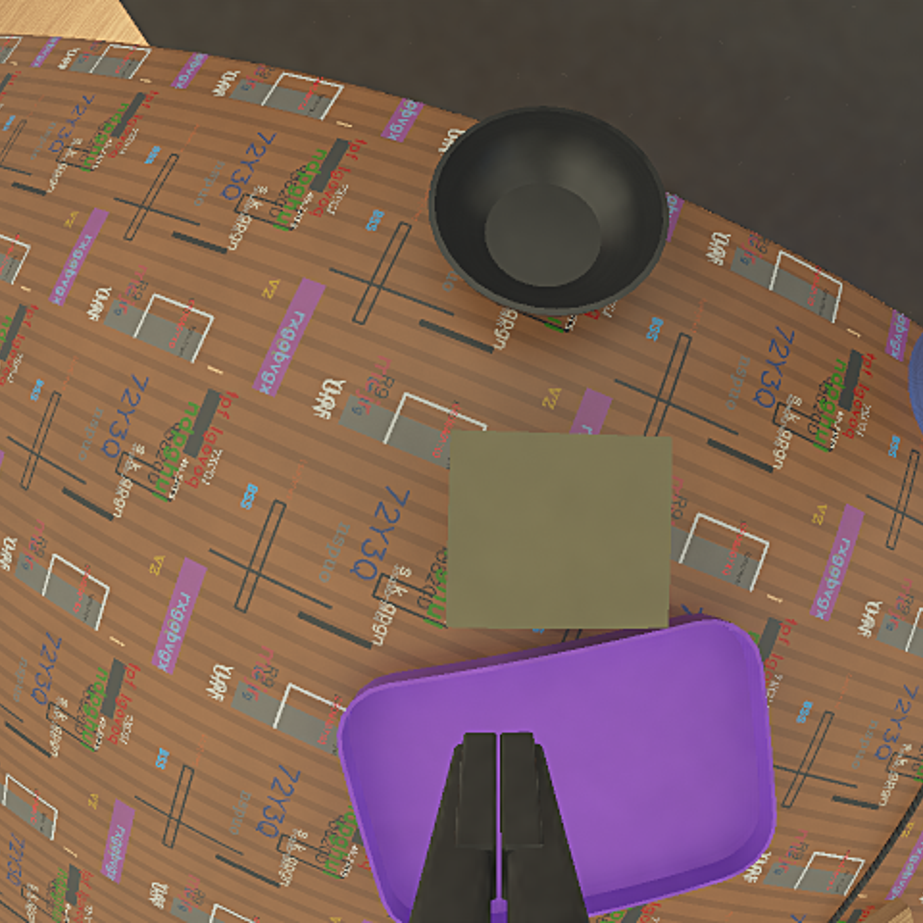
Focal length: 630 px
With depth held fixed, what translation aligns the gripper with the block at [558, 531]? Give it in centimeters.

2.0 right, 0.2 up

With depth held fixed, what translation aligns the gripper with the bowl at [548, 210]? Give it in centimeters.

2.6 right, 13.5 up

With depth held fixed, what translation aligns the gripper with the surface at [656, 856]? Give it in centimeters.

8.3 right, 19.3 down

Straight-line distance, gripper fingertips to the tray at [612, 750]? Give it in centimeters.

23.0

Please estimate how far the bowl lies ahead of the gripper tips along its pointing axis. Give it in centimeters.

24.6

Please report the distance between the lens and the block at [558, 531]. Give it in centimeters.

20.4

